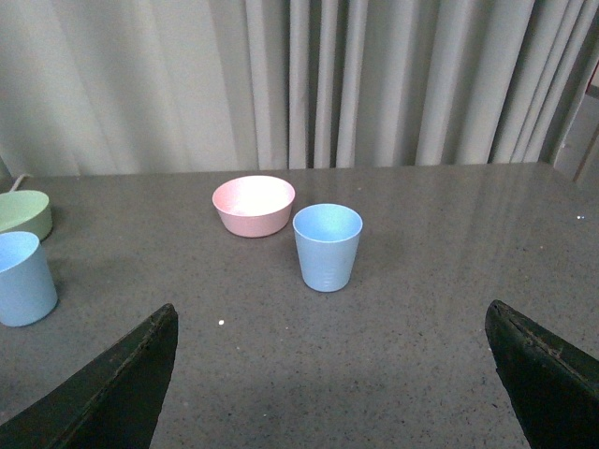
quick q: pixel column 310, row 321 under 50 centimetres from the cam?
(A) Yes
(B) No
A
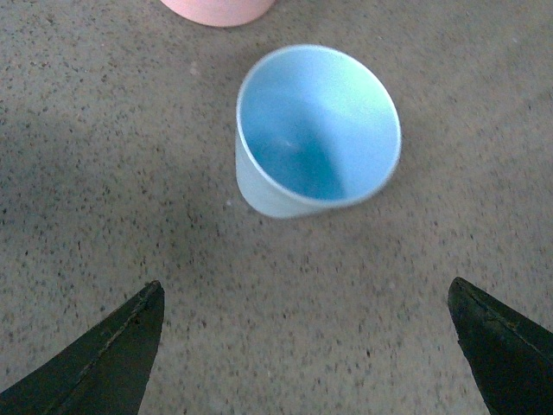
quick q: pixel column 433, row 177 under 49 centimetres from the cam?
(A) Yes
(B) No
A
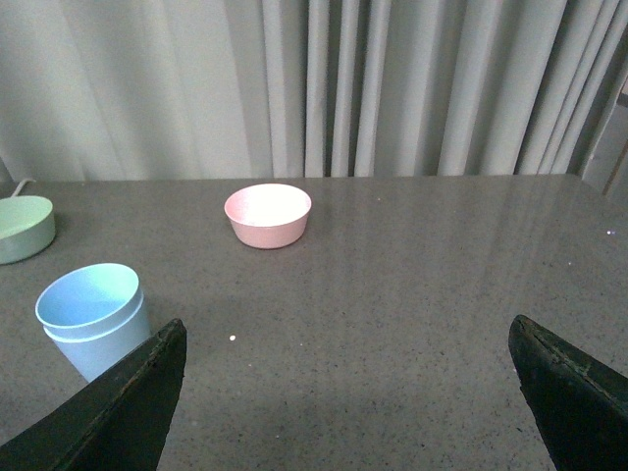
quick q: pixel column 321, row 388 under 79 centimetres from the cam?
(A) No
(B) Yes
B
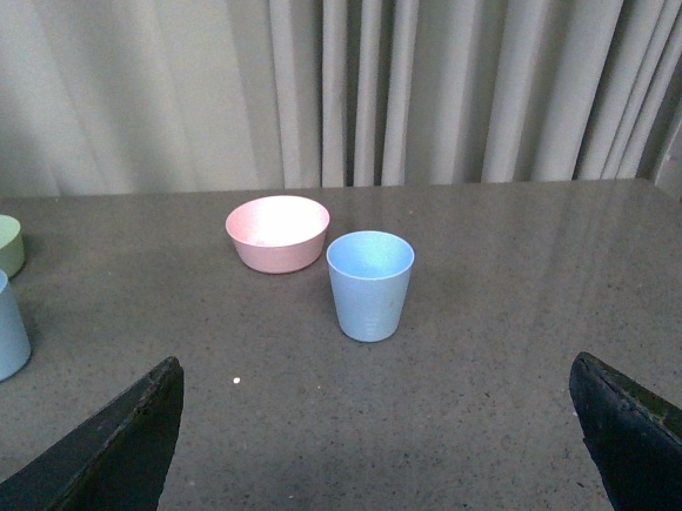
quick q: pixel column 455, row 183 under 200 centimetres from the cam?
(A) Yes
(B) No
A
